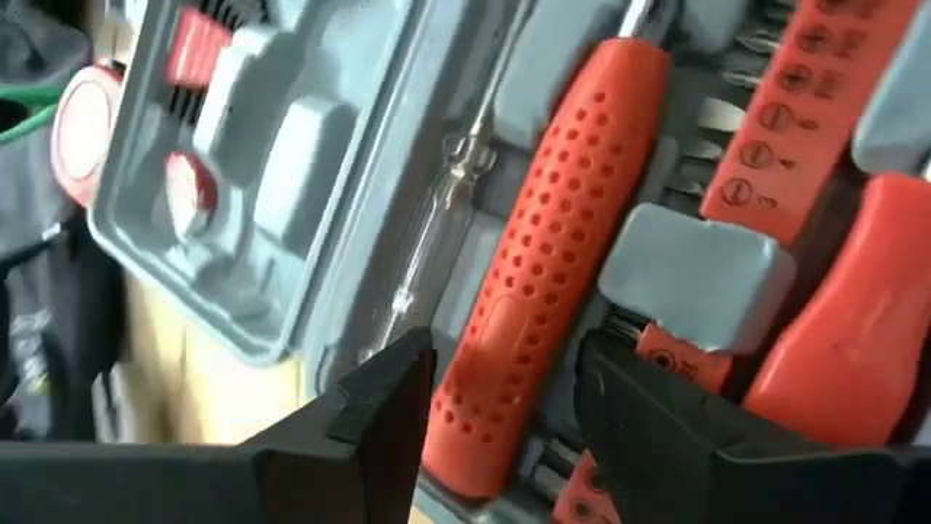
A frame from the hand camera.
Q1. Euclidean distance, fingertips → the red dimpled handle? Tell me briefly.
A1. The gap between the jaw tips and the red dimpled handle is about 3.1 cm.

